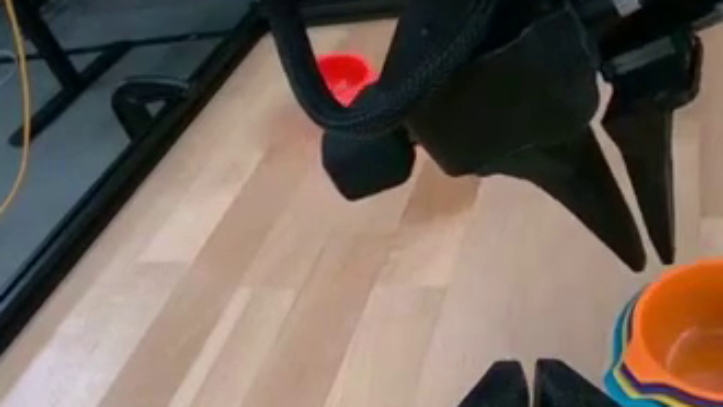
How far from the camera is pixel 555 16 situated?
16.5 cm

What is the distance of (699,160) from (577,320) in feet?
0.50

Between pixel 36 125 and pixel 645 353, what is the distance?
3.24 m

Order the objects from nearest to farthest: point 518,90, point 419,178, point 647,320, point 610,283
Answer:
point 518,90
point 647,320
point 610,283
point 419,178

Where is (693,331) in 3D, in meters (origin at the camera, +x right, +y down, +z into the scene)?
(0.147, 0.056, 0.295)

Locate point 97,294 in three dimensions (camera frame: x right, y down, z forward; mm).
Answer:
(-179, 64, 510)

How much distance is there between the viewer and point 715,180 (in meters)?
0.41

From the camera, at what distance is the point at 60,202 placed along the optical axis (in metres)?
2.60

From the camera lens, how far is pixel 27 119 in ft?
10.54

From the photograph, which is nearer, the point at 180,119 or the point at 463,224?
the point at 463,224

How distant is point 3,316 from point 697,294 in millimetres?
438

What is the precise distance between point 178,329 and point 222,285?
40mm

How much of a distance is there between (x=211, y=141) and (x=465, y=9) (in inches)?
18.98

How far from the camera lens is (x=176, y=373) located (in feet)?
1.39

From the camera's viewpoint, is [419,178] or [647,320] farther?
[419,178]

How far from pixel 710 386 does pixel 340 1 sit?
580 mm

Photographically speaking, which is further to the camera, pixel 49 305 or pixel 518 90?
pixel 49 305

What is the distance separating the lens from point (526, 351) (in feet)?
1.17

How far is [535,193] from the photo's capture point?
453 millimetres

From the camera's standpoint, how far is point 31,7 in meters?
2.95

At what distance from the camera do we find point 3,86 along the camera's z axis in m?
3.66

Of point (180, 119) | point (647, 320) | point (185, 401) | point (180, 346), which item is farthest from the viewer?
point (180, 119)

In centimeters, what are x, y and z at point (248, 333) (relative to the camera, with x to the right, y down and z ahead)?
(-6.6, 7.8, 43.2)
